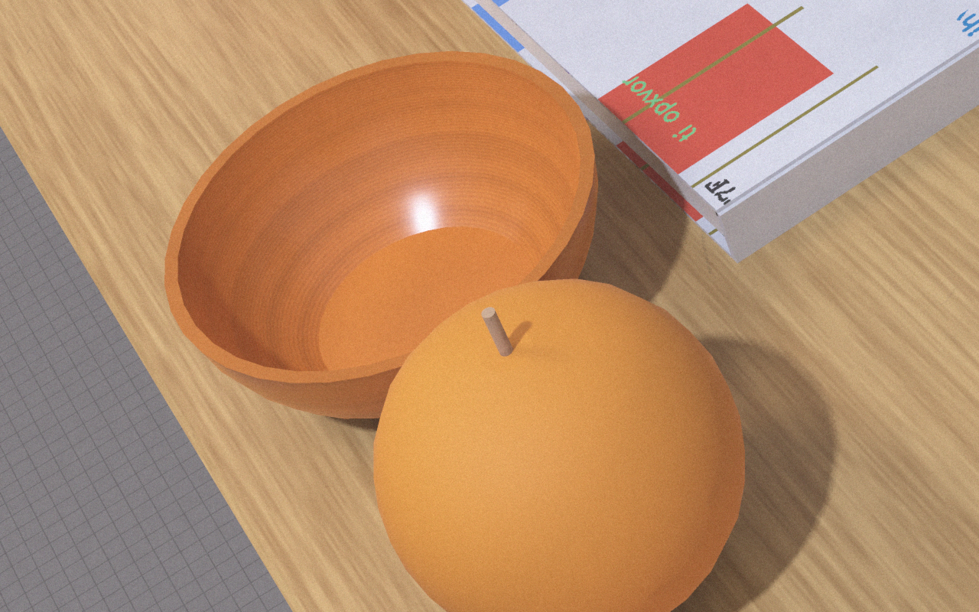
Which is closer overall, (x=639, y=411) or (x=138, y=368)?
(x=639, y=411)

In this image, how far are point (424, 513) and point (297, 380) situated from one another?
0.207ft

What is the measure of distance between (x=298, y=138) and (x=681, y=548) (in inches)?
6.29

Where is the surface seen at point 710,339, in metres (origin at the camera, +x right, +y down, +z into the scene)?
(0.045, 0.007, 0.528)

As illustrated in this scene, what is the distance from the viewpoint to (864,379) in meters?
0.51

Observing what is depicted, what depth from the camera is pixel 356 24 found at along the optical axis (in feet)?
2.09

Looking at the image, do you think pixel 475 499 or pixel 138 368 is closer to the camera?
pixel 475 499

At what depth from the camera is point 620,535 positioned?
17.49 inches

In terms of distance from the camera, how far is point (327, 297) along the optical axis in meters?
0.57

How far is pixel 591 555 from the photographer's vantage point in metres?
0.45

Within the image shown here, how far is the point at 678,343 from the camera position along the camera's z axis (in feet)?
1.51

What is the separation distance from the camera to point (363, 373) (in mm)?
501

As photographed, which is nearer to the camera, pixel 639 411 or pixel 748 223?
pixel 639 411

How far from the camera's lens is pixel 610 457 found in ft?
1.45

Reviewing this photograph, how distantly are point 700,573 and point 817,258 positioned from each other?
9.7 cm

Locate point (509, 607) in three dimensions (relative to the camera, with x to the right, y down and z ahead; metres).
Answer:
(0.003, 0.053, 0.453)

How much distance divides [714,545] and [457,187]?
0.14 meters
